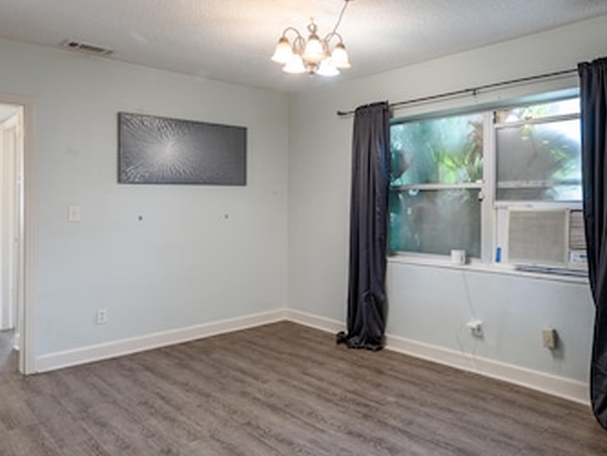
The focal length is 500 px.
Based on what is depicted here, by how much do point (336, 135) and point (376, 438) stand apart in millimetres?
2909

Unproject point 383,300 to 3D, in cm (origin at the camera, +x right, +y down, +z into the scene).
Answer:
(73, 62, 433)

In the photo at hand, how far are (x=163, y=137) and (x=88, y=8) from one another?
60.3 inches

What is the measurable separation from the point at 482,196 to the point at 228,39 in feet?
7.19

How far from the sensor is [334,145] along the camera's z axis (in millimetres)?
4843

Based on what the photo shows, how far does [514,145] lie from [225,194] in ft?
9.39

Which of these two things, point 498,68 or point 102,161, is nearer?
point 498,68

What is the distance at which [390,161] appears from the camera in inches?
169

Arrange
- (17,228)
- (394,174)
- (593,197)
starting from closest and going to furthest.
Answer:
(593,197) < (394,174) < (17,228)

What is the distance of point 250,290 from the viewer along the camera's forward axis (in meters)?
5.33

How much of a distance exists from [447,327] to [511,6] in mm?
2407

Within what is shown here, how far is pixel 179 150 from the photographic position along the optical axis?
189 inches

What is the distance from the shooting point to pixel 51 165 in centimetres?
426

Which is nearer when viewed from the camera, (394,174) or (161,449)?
(161,449)

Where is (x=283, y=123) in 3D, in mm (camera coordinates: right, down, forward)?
(-171, -1136, 5441)

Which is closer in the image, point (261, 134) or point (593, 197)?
point (593, 197)

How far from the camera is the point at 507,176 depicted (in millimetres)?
3478

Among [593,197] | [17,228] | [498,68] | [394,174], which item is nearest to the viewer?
[593,197]

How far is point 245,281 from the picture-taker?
529 cm

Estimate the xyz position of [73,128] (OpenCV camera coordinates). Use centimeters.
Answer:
(-174, -80, 433)

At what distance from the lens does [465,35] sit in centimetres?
325

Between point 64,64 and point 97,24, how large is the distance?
85cm

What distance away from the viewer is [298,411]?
320 centimetres
